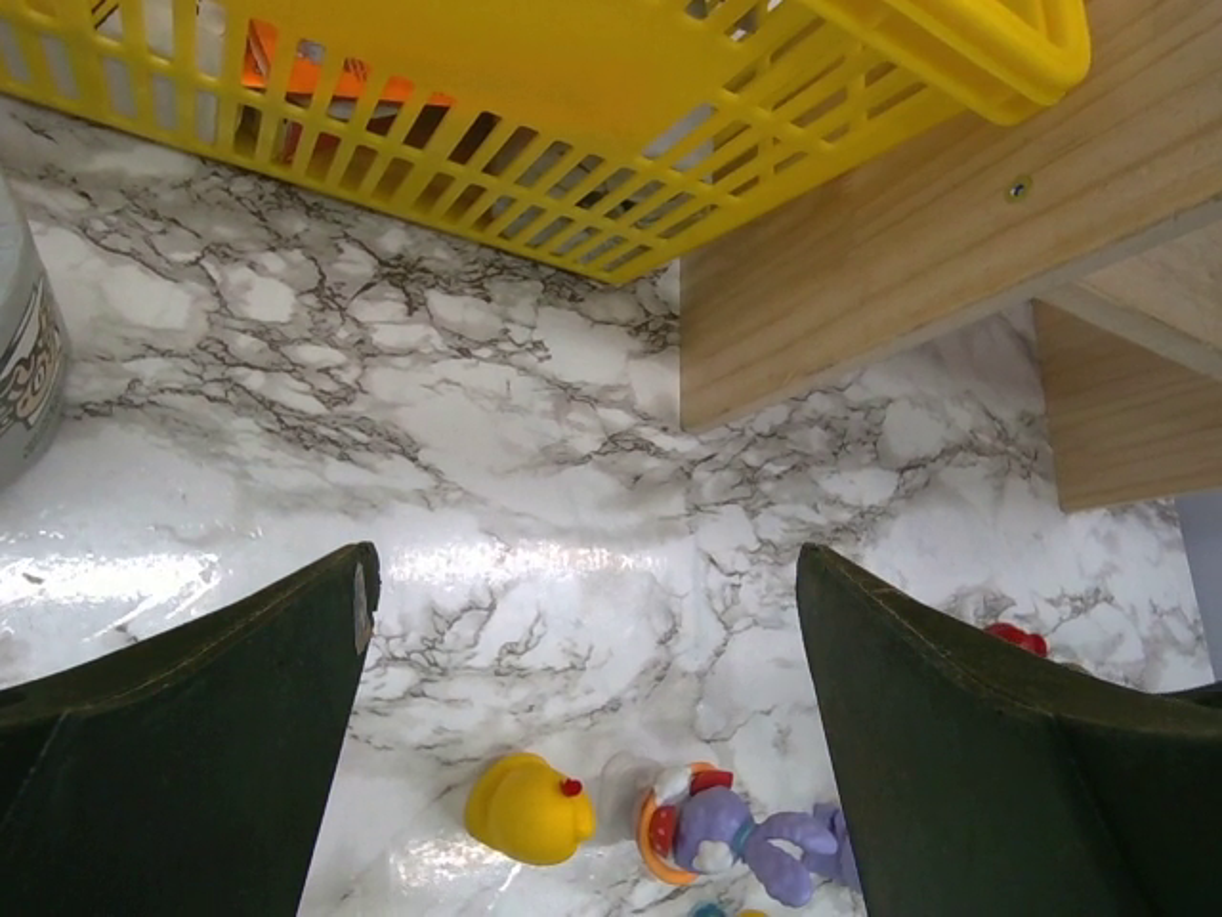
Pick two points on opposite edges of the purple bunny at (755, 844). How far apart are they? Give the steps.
Physical size ≈ 5.3 cm
Opposite edges: (678, 819), (804, 861)
Size in the image = √((804 - 678)² + (861 - 819)²) = 133 px
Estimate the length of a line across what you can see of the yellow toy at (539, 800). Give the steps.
Physical size ≈ 3.6 cm
Opposite edges: (506, 853), (557, 772)
Size in the image = √((557 - 506)² + (853 - 772)²) = 96 px
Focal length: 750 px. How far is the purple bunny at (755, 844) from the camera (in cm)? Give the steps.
Distance = focal length · physical size / size in the image = 750 · 5.3 / 133 = 29.9 cm
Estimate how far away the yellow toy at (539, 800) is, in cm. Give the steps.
Distance = focal length · physical size / size in the image = 750 · 3.6 / 96 = 28.1 cm
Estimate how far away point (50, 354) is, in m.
0.234
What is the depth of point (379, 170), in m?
0.315
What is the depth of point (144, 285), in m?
0.303
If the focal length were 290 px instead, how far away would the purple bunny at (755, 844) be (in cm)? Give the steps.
Distance = focal length · physical size / size in the image = 290 · 5.3 / 133 = 11.6 cm
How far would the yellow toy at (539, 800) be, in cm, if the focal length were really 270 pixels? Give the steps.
Distance = focal length · physical size / size in the image = 270 · 3.6 / 96 = 10.1 cm
